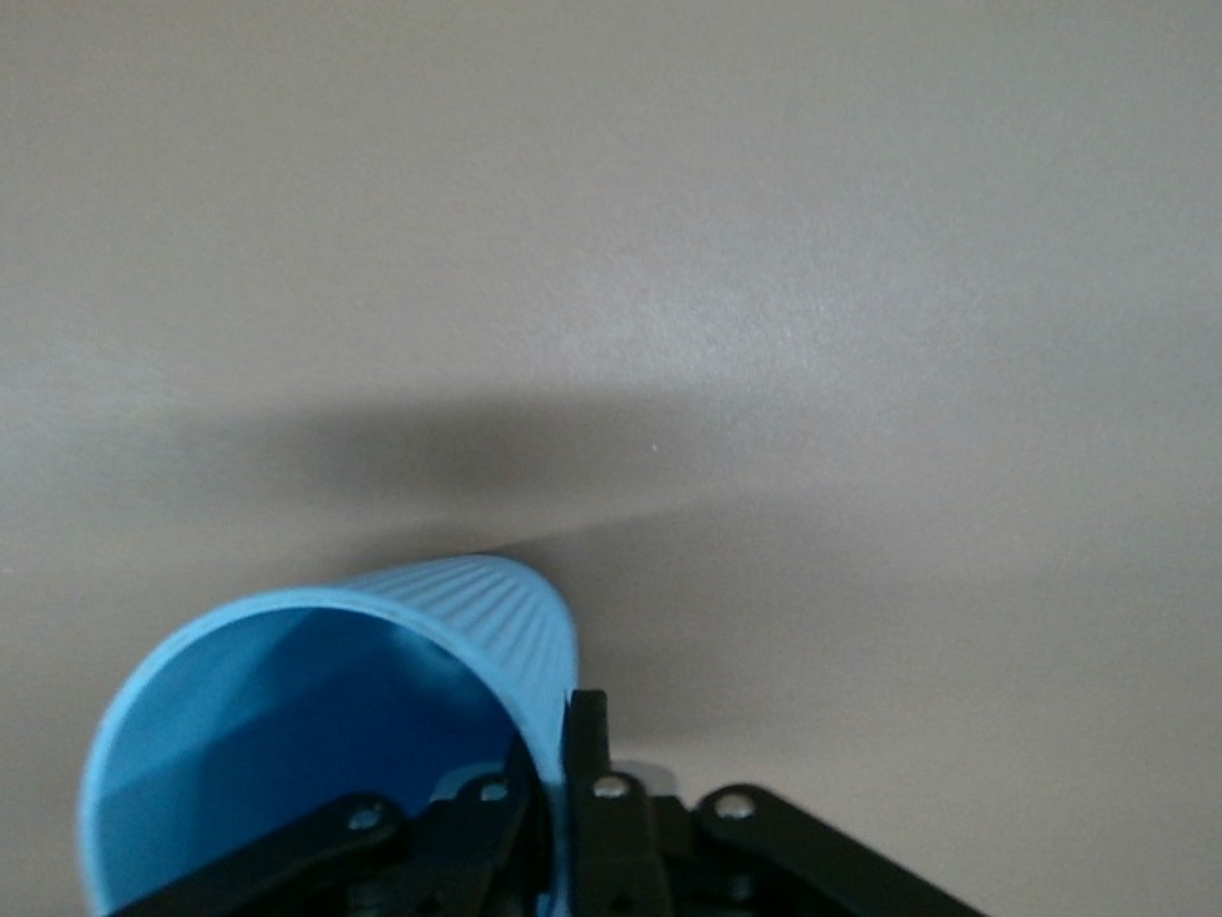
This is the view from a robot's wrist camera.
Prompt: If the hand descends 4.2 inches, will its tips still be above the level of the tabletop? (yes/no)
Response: No

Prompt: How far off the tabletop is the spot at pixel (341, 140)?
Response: Around 0.0 inches

